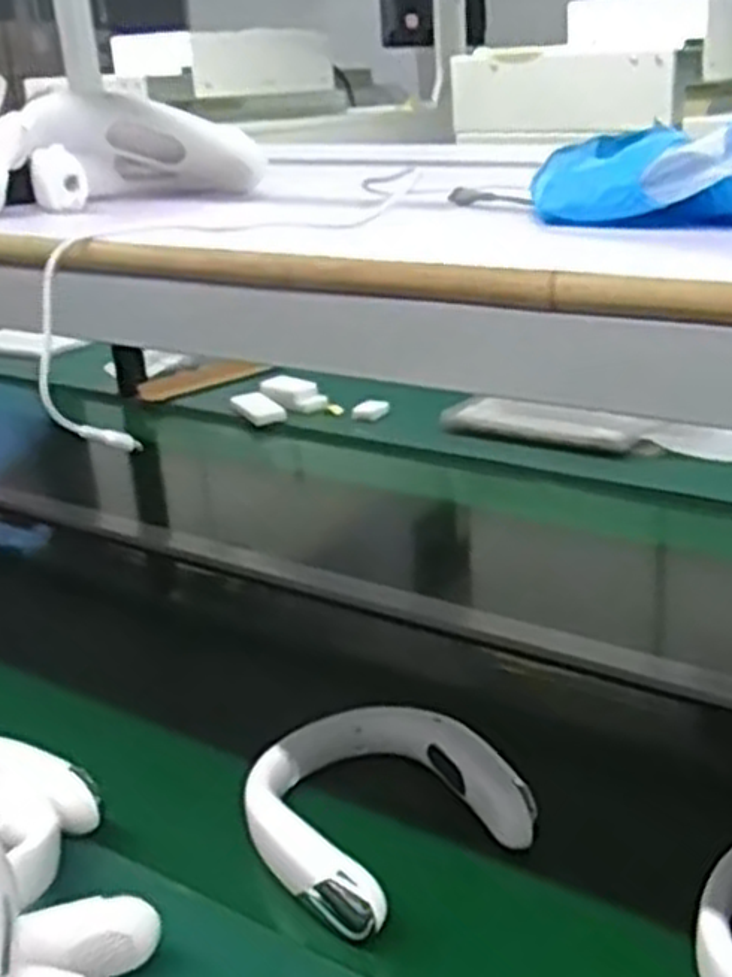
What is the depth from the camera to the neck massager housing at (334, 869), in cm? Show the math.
Edges: (269, 871), (491, 746)
Actual size parallel to the image plane ≈ 20.5 cm
Apparent size = √((491 − 269)² + (871 − 746)²) = 255 px
Focal length ≈ 1010 px
Distance = focal length × actual size ÷ apparent size = 1010 × 20.5 ÷ 255 = 81.2 cm
